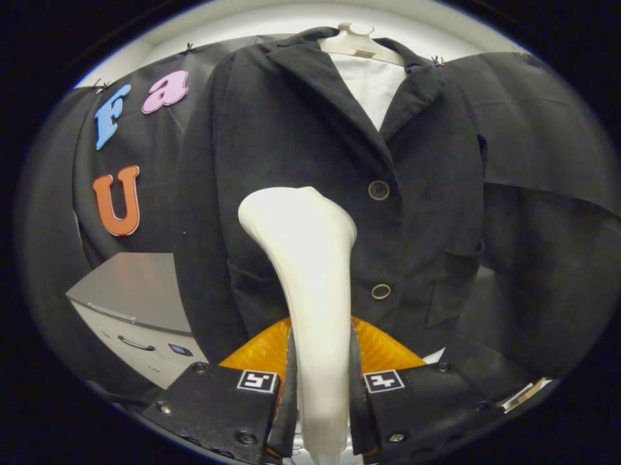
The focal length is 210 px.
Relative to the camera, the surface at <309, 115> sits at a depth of 17.9 cm.
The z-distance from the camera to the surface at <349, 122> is 16.9 cm.
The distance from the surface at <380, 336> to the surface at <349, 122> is 20.1 cm.
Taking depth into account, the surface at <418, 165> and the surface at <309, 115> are 13.4 cm apart.
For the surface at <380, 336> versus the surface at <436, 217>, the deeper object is the surface at <436, 217>.
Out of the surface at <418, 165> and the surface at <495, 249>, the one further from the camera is the surface at <495, 249>.
